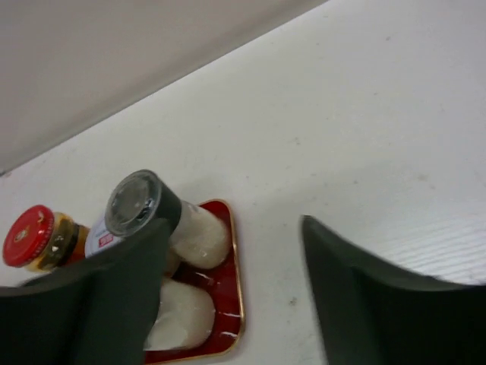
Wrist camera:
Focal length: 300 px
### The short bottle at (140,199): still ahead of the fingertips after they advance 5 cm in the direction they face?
yes

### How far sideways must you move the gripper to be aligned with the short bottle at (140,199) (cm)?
left by 8.0 cm

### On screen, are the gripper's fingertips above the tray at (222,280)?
yes

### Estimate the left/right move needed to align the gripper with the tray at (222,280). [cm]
left by 1.9 cm

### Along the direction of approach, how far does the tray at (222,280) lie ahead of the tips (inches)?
2.0 in

